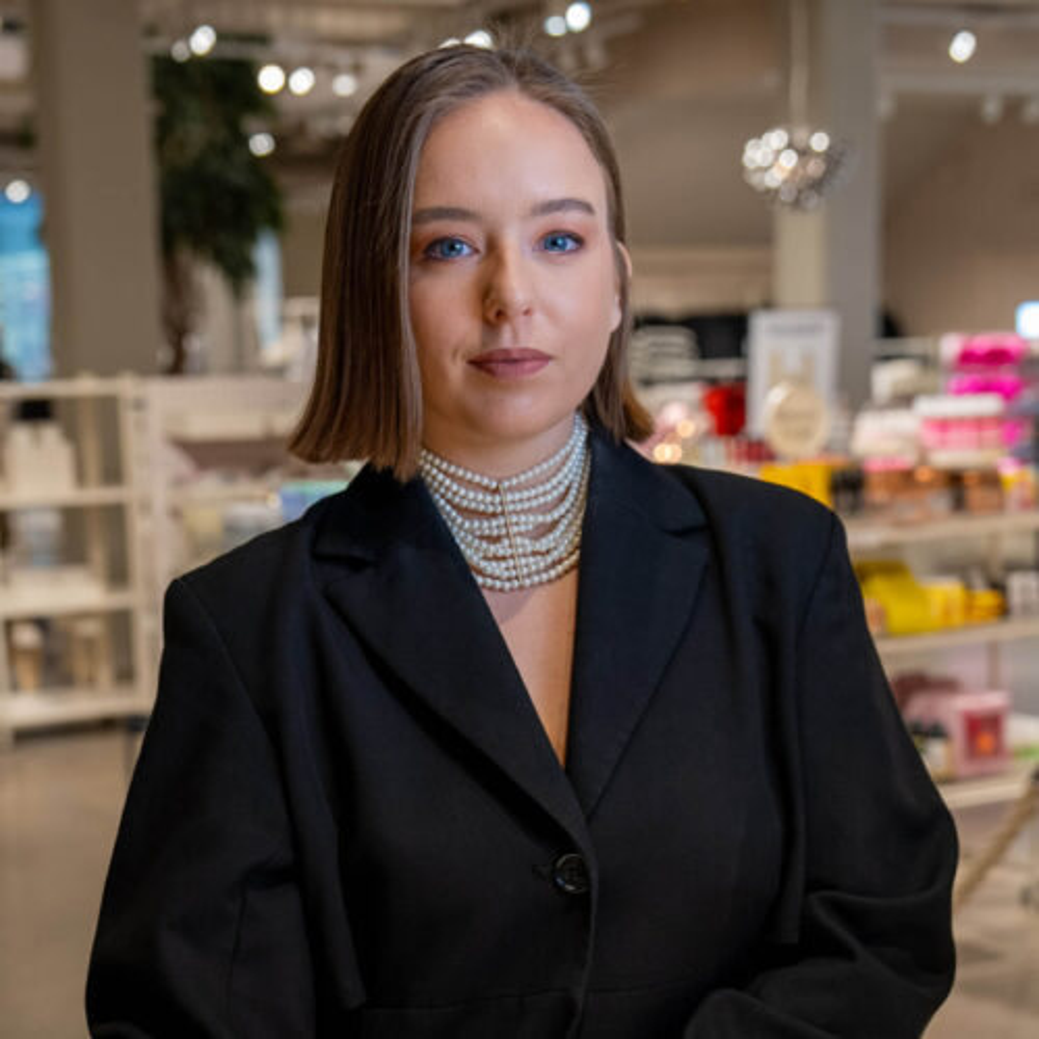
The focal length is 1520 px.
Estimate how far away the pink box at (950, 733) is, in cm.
510.5
